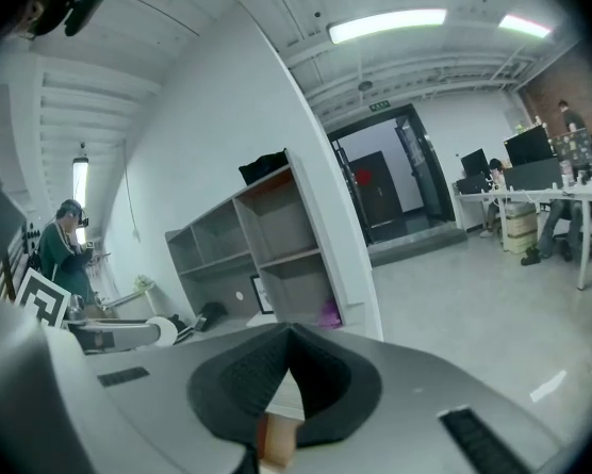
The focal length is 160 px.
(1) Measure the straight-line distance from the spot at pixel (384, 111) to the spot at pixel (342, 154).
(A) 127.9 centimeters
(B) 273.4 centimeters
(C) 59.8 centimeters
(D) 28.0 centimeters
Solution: A
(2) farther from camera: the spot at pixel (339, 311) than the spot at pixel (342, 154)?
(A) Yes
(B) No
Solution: B
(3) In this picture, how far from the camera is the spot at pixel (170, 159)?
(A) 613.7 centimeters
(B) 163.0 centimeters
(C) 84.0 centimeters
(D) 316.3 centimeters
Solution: C
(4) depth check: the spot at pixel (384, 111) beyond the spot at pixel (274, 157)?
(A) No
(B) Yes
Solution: B
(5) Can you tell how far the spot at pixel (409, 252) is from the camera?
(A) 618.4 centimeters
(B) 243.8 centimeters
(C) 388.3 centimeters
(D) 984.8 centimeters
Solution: B
